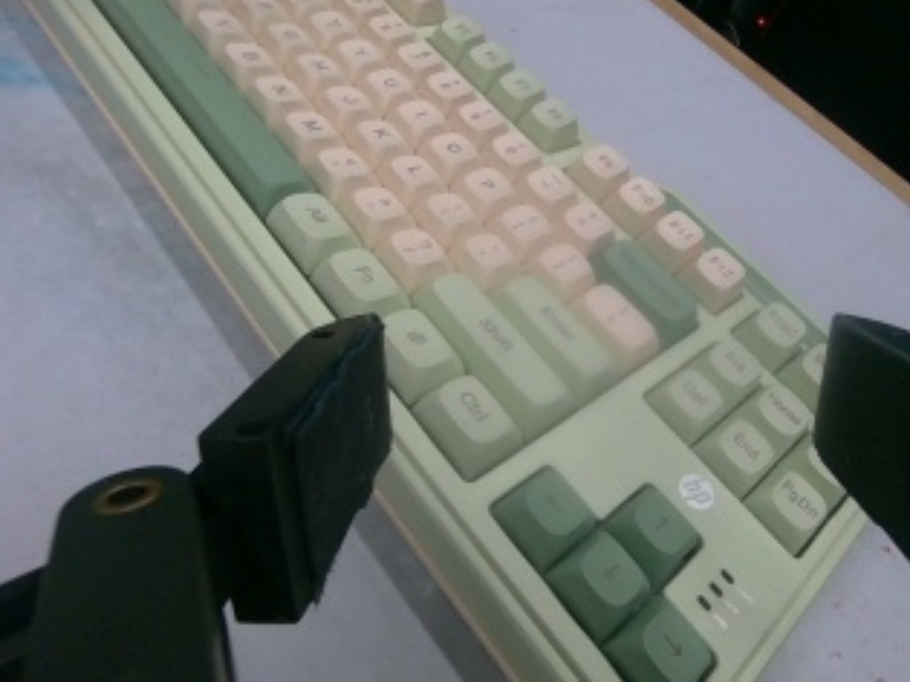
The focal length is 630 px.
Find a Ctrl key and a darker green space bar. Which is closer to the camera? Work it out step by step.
Ctrl key: at (463, 417), depth ≈ 14.7 cm
Darker green space bar: at (258, 166), depth ≈ 17.6 cm
Comparison: 14.7 < 17.6
Answer: Ctrl key
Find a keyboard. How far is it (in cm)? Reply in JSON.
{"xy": [628, 518], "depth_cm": 14.7}
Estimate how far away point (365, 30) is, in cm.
23.6
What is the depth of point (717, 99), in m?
0.400
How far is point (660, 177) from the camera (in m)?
0.310
